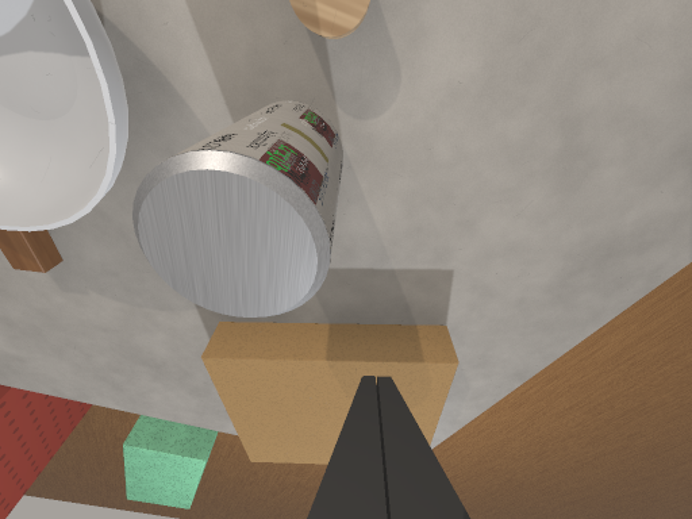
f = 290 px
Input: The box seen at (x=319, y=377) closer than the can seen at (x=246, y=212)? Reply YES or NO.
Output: NO.
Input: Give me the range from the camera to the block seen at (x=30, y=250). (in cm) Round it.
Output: About 23 centimeters from the camera.
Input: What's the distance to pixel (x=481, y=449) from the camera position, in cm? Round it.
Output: Approximately 200 centimeters.
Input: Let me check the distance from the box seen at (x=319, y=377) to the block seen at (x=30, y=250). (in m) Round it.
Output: They're about 0.25 meters apart.
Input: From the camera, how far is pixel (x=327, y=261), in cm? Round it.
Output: 10 centimeters from the camera.
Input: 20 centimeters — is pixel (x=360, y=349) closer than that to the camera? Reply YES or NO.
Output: NO.
